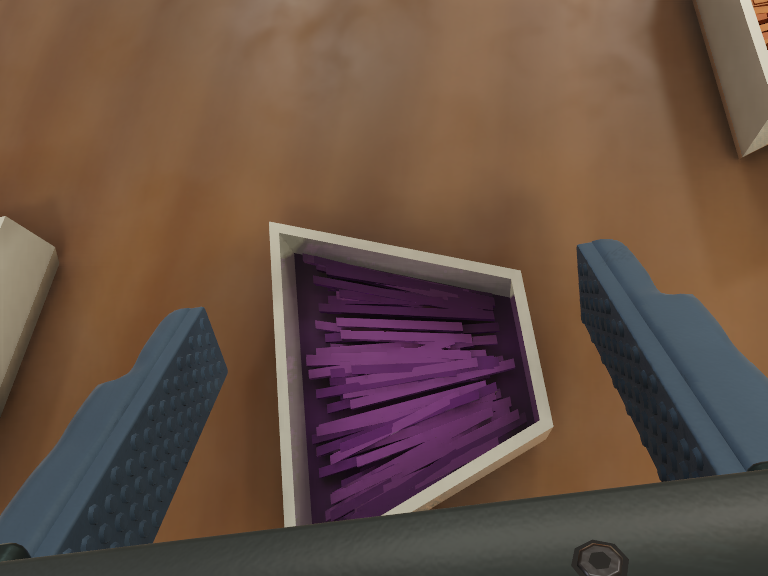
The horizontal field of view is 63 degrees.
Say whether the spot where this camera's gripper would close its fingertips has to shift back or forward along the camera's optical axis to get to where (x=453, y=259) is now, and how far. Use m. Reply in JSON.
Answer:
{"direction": "forward", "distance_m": 0.029}

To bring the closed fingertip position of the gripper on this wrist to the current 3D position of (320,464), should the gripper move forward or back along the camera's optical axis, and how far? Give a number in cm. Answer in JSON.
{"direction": "forward", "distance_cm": 3.0}

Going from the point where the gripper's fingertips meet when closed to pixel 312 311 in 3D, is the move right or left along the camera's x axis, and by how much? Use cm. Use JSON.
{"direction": "left", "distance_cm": 2.5}

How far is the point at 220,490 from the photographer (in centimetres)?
20.3

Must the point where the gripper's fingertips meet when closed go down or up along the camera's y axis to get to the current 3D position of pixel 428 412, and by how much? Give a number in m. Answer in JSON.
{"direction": "down", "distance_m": 0.030}

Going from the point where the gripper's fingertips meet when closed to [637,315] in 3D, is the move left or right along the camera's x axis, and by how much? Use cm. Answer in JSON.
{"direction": "right", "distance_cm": 4.3}

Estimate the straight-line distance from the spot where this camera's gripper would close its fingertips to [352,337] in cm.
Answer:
4.1

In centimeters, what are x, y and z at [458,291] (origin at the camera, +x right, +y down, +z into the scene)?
(2.3, 0.1, 19.1)

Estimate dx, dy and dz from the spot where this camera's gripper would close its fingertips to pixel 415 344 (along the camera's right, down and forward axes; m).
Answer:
(0.008, 0.011, 0.036)

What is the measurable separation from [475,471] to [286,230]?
0.090m

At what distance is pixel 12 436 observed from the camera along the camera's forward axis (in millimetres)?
222

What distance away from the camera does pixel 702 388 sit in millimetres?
90

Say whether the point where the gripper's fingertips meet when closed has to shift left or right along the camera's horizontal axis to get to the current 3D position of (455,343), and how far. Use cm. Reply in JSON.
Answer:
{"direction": "right", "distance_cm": 1.9}

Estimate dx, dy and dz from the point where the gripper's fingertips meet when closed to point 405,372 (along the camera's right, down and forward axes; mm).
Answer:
(4, 19, 32)

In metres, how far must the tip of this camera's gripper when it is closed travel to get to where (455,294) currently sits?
0.043

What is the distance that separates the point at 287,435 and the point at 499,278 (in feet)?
0.241

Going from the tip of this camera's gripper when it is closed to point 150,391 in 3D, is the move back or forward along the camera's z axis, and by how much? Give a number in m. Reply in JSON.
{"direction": "back", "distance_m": 0.030}

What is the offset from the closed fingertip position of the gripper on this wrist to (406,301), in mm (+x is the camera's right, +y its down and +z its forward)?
(5, -2, 40)

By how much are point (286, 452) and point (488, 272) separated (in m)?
0.075

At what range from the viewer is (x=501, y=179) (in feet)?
0.741
